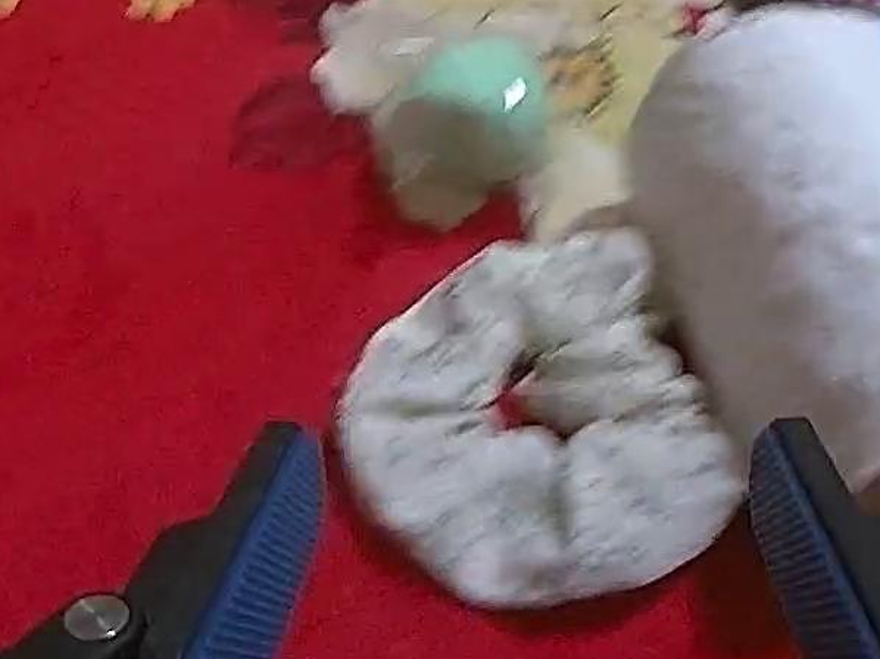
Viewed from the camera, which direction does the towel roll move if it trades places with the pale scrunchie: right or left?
Left

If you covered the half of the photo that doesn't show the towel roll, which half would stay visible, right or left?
Right

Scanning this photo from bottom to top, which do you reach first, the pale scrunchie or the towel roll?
The pale scrunchie

